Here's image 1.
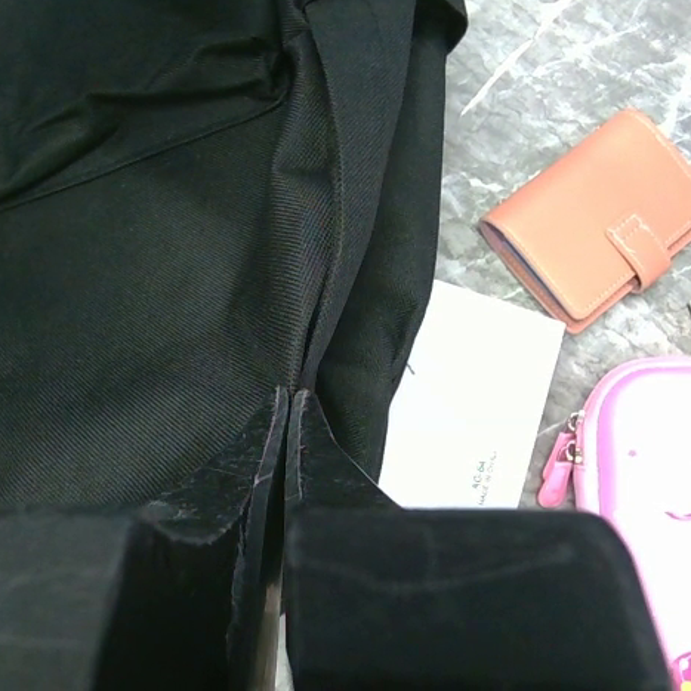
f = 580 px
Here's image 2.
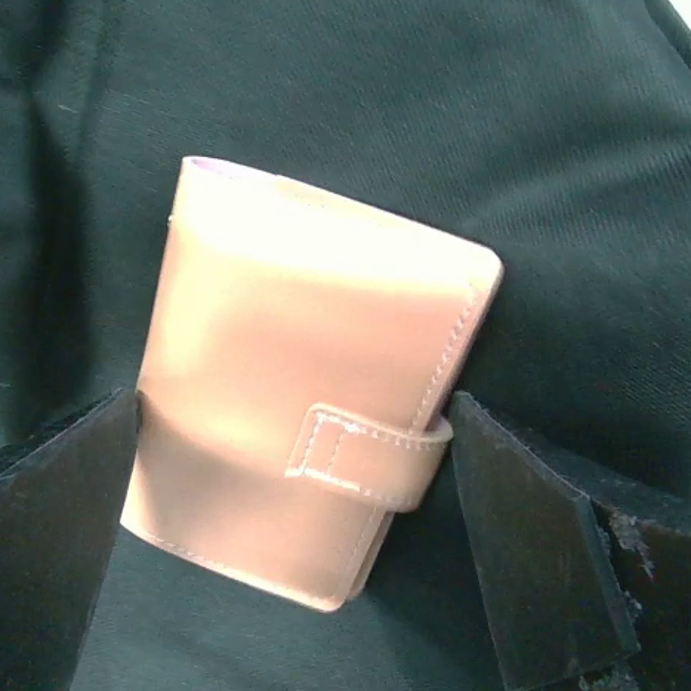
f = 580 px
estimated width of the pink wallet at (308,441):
3 inches.
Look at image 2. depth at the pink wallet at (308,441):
6 inches.
